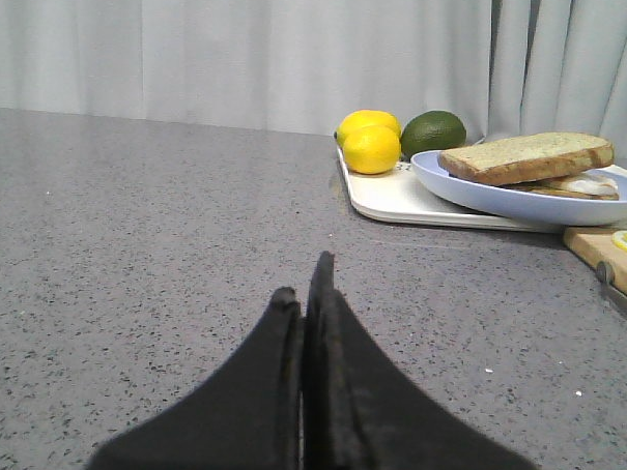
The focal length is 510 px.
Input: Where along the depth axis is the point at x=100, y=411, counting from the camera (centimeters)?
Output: 22.1 cm.
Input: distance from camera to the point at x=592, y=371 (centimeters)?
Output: 27.7 cm.
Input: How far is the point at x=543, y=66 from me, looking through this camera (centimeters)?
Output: 74.9 cm.
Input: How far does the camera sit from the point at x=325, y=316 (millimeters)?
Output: 103 mm.
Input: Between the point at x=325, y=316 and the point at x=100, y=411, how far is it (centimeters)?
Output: 16.1 cm.
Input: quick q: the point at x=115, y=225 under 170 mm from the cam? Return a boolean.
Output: False
